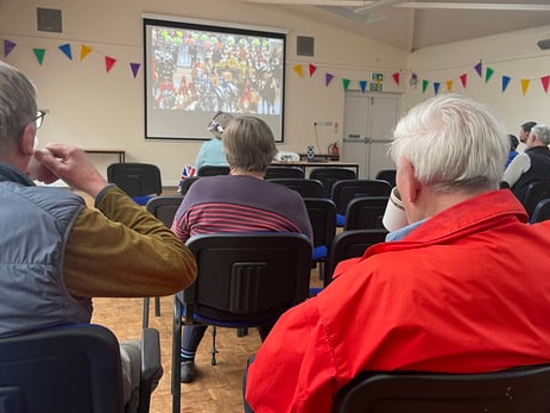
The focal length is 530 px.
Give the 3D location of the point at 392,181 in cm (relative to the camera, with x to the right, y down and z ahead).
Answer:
(110, -23, 484)

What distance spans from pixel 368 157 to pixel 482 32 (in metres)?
3.16

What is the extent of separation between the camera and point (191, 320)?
6.73 feet

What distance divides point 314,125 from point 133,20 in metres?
3.54

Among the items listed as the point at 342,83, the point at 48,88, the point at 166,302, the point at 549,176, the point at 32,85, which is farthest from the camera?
the point at 342,83

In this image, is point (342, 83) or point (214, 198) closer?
point (214, 198)

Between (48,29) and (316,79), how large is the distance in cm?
444

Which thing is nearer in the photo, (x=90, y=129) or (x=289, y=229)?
(x=289, y=229)

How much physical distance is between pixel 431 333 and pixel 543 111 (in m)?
8.01

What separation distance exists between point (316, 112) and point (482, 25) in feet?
10.6

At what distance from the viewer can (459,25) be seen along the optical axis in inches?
333

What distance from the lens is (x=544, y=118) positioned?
7.64 meters

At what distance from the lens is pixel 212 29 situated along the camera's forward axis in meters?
8.93

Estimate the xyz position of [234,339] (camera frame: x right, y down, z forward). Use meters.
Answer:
(-0.22, 0.74, 2.94)

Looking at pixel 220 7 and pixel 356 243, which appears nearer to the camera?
pixel 356 243

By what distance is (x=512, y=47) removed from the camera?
8119mm

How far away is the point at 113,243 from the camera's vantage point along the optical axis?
3.53 feet

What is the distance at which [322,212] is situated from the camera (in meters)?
2.99

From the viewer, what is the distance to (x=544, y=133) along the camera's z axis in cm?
459

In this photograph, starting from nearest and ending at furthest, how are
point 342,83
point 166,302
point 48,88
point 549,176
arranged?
point 166,302 < point 549,176 < point 48,88 < point 342,83

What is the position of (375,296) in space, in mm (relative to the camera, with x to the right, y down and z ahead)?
(160, 143, 820)

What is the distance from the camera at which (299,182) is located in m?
3.78

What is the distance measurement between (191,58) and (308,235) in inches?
287
